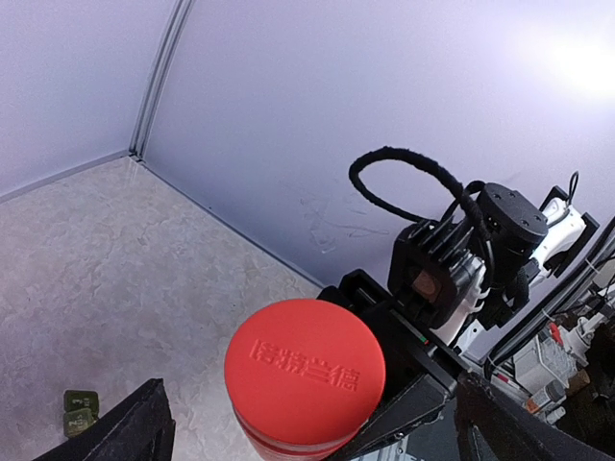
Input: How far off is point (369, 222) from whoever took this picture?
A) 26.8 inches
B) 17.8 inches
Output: A) 26.8 inches
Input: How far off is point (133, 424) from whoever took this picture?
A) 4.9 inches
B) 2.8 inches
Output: B) 2.8 inches
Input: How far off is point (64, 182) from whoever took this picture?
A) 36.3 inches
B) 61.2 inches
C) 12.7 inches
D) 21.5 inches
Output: D) 21.5 inches
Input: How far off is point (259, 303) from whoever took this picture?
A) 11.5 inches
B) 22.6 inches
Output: B) 22.6 inches
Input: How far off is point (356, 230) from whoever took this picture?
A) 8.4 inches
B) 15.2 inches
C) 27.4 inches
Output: C) 27.4 inches
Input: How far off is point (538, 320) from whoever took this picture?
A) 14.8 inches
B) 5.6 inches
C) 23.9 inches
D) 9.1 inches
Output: C) 23.9 inches
